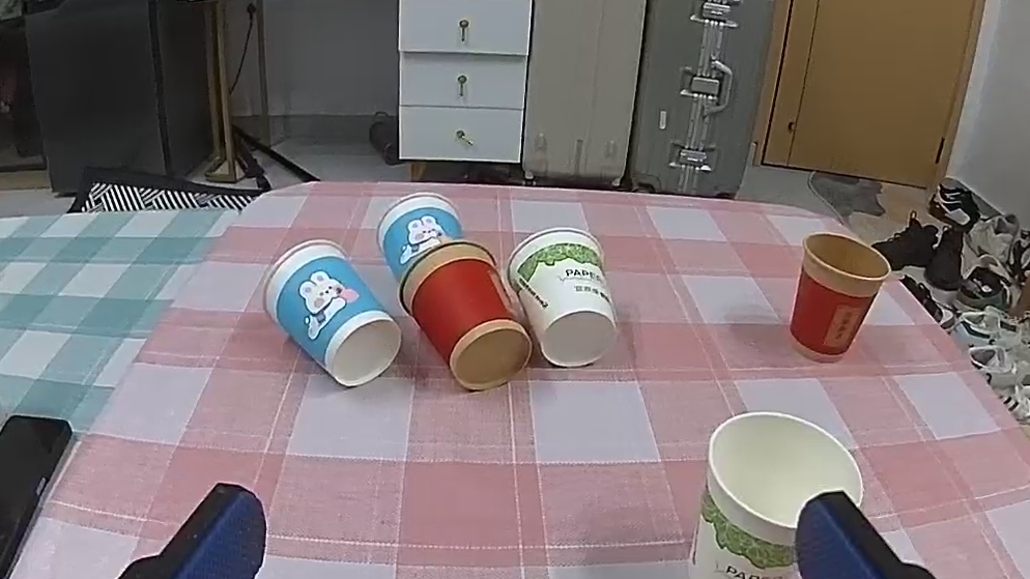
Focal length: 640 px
If this shot were printed on clear film and looked at from the front, would the white-green cup at (567, 299) appear on the left or right of the black phone?
Answer: right
If the image is rotated 180 degrees, which side of the red cup at (468, 315) does the black phone end up on: right or left?
Answer: right
Starting your eye at the white-green cup at (567, 299) in the image and moving it to the blue rabbit cup at (334, 315), does your gaze move left or right?
Answer: left
If pixel rows were numbered from the bottom of the photo upward, which of the black phone or the red cup at (468, 315) would sit on a lower-numbered row?
Answer: the black phone
If you faced the camera, which of your ears, left or right, would be farther from the blue rabbit cup at (334, 315)?
Answer: left
